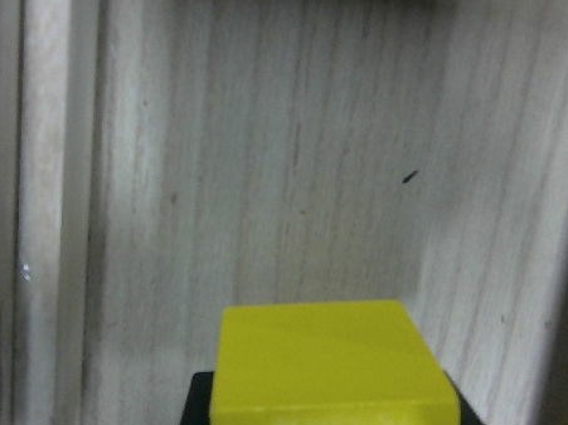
Prompt: Tell the distance of the fingers tips to the yellow block.
Response: roughly 42 millimeters

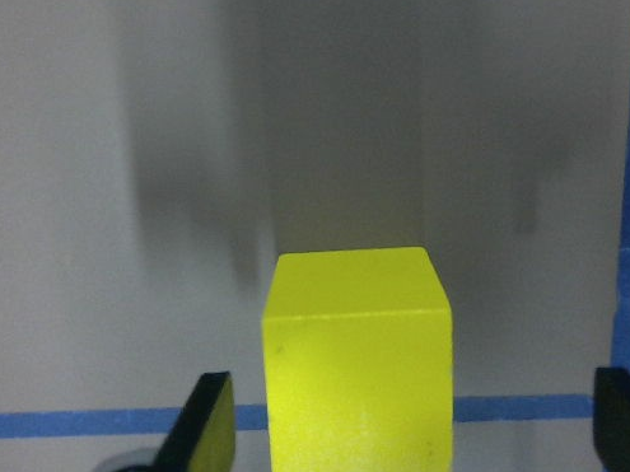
Prompt: Tell the distance of the fingers tips to the yellow block.
Response: roughly 23 millimeters

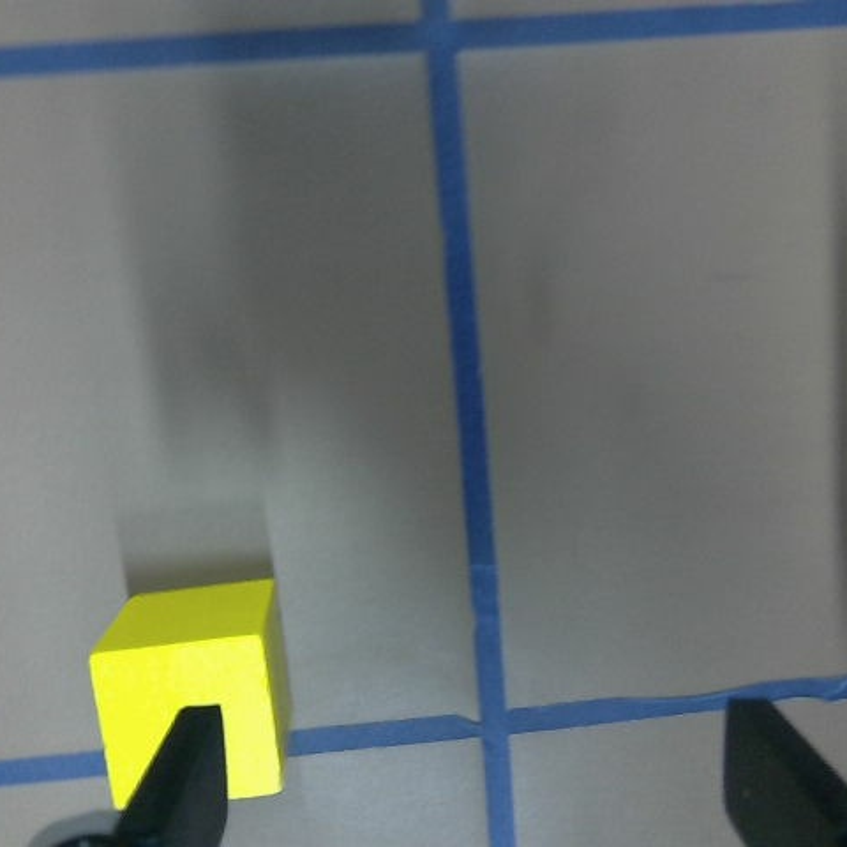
Prompt: Tell the distance of the fingers tips to the yellow block.
Response: roughly 108 millimeters

